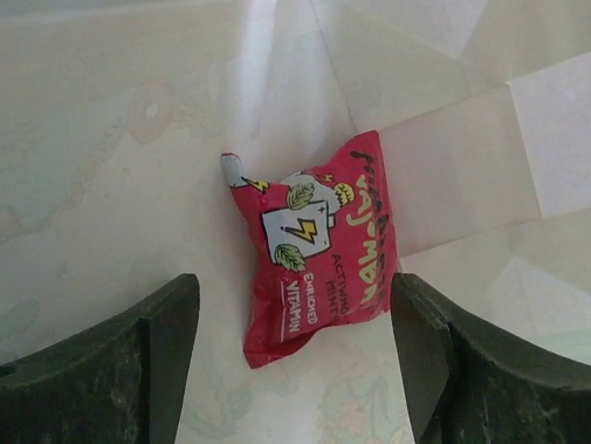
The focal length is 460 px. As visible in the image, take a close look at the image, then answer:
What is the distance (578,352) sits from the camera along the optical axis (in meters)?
0.24

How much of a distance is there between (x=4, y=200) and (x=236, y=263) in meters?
0.08

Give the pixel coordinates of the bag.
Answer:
(81, 151)

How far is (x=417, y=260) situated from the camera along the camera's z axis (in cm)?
24.8

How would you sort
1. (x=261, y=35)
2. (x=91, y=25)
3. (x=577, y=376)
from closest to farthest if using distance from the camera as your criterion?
(x=577, y=376), (x=91, y=25), (x=261, y=35)

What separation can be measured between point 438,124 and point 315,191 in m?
0.09

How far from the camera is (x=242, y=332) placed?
0.623 feet

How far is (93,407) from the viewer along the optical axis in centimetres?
7.6

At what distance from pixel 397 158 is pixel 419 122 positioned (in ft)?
0.07

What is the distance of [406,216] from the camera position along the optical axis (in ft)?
0.80

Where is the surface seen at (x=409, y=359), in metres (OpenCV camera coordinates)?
(0.031, 0.037, 0.123)

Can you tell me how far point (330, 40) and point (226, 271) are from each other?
0.12 metres

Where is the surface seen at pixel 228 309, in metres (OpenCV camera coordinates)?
(-0.027, 0.035, 0.186)

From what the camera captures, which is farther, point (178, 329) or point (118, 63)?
point (118, 63)

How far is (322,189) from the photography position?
19.3 centimetres

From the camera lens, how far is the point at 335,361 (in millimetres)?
217

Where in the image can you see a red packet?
(320,250)

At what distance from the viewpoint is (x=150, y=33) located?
0.17 m

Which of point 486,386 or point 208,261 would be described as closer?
point 486,386
